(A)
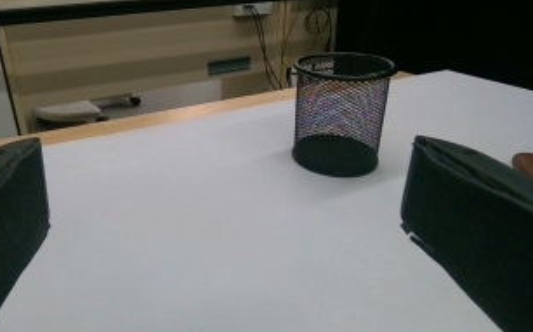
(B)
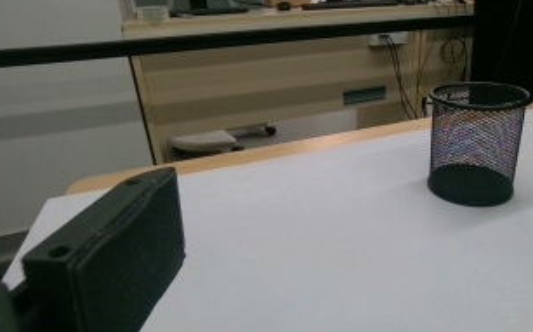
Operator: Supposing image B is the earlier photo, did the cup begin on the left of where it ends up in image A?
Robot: no
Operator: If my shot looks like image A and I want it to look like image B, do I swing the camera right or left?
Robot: left
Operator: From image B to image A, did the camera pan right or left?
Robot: right
